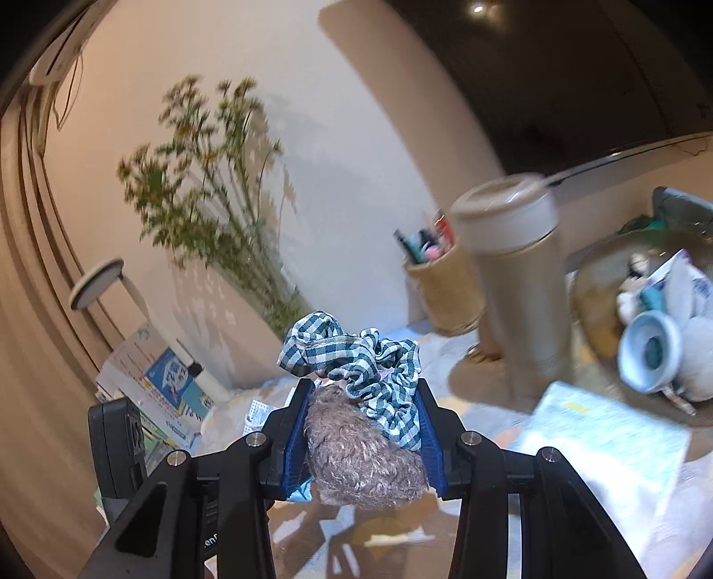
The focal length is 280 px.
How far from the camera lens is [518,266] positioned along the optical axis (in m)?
0.143

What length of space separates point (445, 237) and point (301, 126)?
0.272 m

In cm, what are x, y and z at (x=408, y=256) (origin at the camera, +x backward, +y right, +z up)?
(-35.9, 6.8, 7.8)

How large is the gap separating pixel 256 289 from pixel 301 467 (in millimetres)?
371

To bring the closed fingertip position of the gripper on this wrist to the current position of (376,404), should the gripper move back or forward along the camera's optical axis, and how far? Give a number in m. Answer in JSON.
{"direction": "back", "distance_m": 0.031}

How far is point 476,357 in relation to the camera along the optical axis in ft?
1.029

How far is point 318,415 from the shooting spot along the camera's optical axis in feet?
0.313

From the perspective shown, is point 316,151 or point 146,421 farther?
point 146,421

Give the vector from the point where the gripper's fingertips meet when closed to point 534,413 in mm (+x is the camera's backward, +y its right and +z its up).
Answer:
(-34, 129, -36)

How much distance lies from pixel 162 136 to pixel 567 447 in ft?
1.730

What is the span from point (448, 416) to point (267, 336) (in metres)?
0.529

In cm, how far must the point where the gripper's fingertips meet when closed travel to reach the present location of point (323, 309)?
37.9

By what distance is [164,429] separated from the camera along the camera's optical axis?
1.642ft

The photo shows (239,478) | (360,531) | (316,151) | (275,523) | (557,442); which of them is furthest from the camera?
(316,151)

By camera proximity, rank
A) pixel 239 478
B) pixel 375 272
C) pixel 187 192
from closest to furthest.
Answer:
pixel 239 478 < pixel 187 192 < pixel 375 272

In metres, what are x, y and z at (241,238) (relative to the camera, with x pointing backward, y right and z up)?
(-0.366, -0.170, 0.112)

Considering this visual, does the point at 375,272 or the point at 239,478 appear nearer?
the point at 239,478

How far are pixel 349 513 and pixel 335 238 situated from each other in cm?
38.6

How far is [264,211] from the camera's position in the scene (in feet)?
1.371

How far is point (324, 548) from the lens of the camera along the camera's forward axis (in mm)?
201

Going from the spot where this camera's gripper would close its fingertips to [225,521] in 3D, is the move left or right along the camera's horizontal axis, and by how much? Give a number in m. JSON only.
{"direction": "left", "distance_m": 0.030}

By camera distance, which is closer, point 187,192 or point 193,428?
point 187,192

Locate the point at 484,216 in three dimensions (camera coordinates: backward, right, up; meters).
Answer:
(-0.136, 0.071, 0.055)

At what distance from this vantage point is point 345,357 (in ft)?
0.350

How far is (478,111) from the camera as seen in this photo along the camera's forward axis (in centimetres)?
21.3

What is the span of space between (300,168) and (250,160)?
90 millimetres

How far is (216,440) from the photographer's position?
0.474 metres
